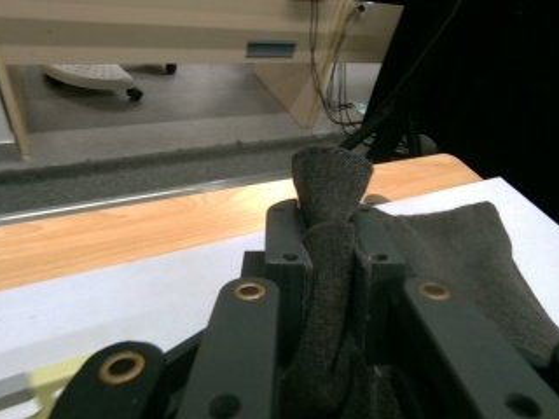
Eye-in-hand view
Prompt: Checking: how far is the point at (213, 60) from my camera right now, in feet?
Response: 4.6 feet

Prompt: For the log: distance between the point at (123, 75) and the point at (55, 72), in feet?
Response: 0.9 feet

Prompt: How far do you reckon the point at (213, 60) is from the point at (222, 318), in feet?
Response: 4.8 feet

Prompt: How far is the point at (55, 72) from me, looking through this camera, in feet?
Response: 5.0 feet

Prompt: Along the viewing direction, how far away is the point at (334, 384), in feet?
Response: 0.3 feet

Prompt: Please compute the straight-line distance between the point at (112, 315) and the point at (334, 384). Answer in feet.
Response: 1.0 feet

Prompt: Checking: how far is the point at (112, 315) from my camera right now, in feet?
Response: 1.1 feet

